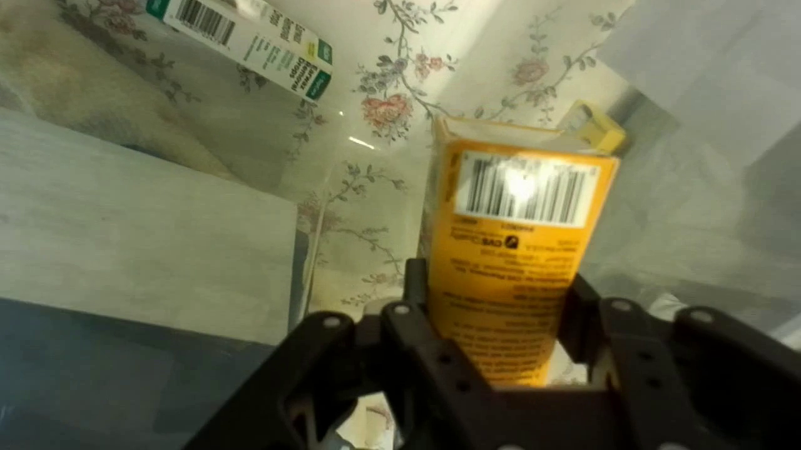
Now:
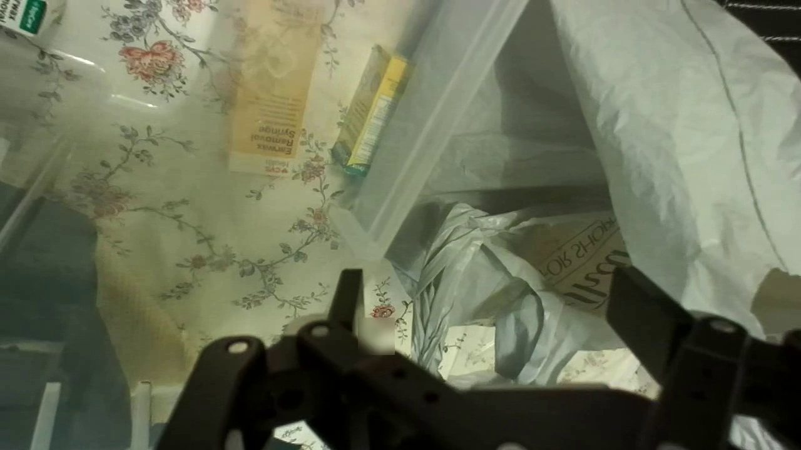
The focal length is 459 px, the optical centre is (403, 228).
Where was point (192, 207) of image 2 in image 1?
[389, 234]
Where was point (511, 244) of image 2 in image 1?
hidden
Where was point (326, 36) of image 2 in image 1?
[547, 96]
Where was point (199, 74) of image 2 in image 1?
[422, 123]
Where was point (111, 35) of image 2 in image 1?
[359, 88]
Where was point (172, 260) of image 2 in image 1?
[359, 275]
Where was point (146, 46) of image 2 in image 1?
[385, 98]
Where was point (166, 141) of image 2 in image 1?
[381, 179]
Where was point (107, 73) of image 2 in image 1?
[347, 119]
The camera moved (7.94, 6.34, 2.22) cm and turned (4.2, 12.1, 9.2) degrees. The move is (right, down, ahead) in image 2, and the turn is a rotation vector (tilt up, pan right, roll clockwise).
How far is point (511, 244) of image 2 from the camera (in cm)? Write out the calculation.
Same point in image 1: hidden, so can't triangulate
Depth by eye ≈ 32.3 cm
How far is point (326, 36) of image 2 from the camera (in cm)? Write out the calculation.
Same point in image 1: (547, 96)
Lens distortion: small
With the camera's turn undone = (547, 96) rotated by (-4.2, -12.1, -9.2) degrees = (426, 123)
Shift in x = 426 − 326 = 100 px
Pixels from centre = 426 − 403 = 23 px
Depth = (focal length × move right − pixels from centre × move ahead) ÷ shift = (459 × 7.94 − 23 × 2.22) ÷ 100 = (3644.46 − 51.06) ÷ 100 = 3593.4 ÷ 100 = 35.9 cm
